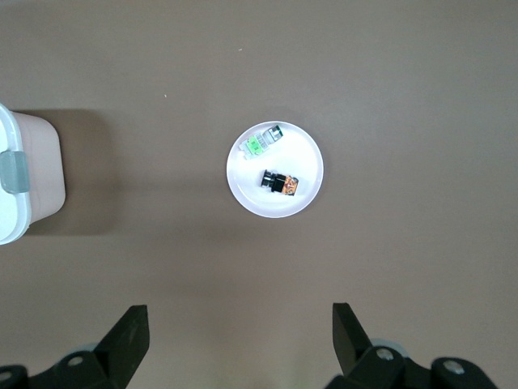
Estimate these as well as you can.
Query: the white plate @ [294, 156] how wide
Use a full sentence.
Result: The width across the white plate @ [294, 156] works out to 18.6 centimetres.
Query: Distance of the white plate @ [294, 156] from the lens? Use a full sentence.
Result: Along the camera's viewing axis, the white plate @ [294, 156] is 60.9 centimetres out.
